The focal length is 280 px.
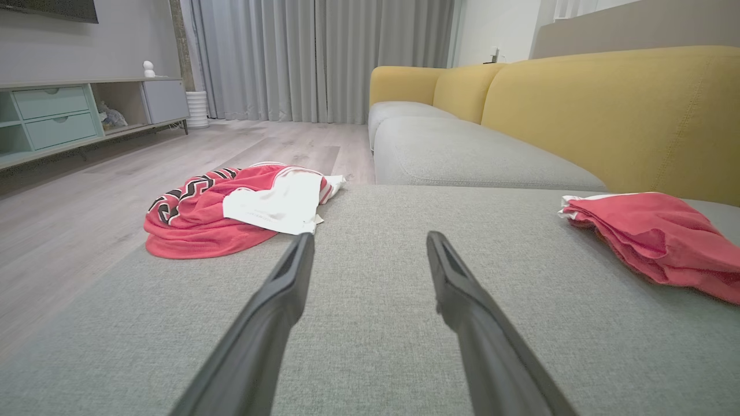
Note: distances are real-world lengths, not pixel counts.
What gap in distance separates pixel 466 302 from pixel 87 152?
2.93m

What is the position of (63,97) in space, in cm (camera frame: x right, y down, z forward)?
(-173.0, -69.4, 148.7)

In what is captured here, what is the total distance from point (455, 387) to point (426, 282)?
92mm

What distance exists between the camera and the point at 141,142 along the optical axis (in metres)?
2.37

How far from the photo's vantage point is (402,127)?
1.22 meters

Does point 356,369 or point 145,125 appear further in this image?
point 145,125

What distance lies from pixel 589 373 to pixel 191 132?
339.2cm

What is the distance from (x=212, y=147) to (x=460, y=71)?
6.642 feet

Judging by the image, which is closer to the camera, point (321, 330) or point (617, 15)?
point (321, 330)

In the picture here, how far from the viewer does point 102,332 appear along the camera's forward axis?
8.16 inches

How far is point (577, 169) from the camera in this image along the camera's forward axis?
29.93 inches

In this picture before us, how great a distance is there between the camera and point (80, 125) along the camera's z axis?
1.60 m

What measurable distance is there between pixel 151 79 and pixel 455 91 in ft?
7.69

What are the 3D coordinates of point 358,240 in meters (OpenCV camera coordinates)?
(-0.013, 0.022, 0.312)

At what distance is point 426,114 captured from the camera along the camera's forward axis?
180.6cm

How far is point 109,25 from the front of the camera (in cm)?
207.4

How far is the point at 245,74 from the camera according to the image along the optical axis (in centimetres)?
346.4

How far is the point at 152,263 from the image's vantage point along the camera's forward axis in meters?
0.29

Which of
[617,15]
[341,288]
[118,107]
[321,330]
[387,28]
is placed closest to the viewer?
[321,330]

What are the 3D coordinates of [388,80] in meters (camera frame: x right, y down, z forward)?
(0.175, -1.366, 2.724)

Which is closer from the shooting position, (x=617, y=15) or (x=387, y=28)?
(x=617, y=15)

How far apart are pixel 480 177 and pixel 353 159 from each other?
154.0 cm

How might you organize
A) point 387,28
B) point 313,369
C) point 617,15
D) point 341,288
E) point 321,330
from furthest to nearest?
point 387,28
point 617,15
point 341,288
point 321,330
point 313,369
